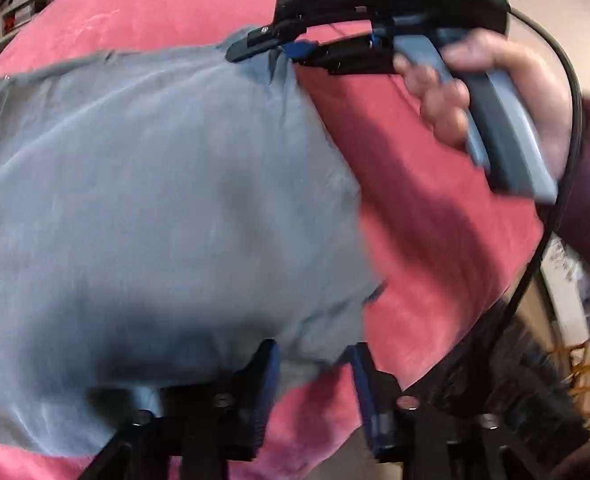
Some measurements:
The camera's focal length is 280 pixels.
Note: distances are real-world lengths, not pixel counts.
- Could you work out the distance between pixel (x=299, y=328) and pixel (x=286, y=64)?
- about 7.2 inches
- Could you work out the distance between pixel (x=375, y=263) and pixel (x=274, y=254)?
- about 2.9 inches
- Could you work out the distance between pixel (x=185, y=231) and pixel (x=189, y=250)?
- about 0.4 inches
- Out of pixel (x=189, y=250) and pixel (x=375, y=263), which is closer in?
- pixel (x=189, y=250)
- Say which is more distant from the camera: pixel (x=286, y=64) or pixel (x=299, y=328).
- pixel (x=286, y=64)
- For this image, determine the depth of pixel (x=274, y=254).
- about 5.3 inches
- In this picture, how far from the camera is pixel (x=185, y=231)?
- about 4.6 inches
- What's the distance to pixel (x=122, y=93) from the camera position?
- about 5.1 inches
